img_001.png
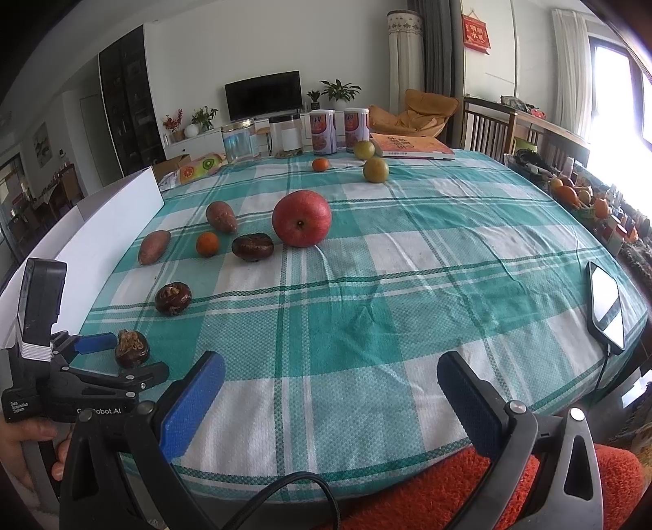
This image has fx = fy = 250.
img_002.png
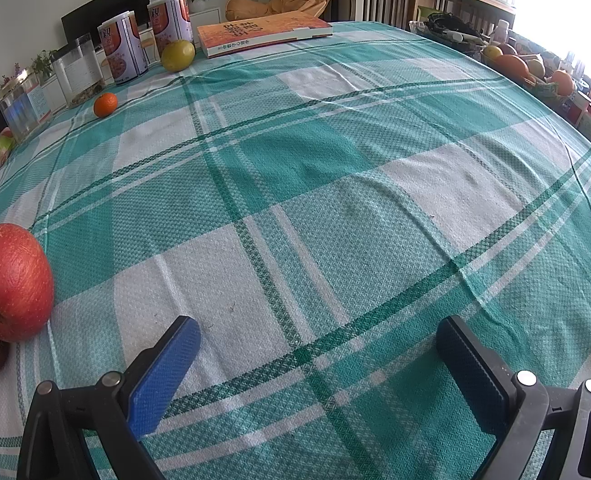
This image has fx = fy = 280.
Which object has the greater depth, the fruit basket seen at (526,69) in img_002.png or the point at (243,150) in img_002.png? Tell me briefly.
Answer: Farther: the fruit basket seen at (526,69) in img_002.png
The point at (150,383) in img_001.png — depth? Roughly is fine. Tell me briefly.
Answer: The depth is 149 millimeters.
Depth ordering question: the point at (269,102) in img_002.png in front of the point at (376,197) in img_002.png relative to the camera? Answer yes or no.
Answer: no
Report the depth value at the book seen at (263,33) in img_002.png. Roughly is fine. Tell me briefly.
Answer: That's 335 millimeters.
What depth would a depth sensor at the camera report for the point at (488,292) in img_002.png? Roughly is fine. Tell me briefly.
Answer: Roughly 111 millimeters from the viewpoint.
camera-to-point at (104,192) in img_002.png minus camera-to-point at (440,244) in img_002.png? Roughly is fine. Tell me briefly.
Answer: The point at (104,192) in img_002.png is 45 millimeters farther back.
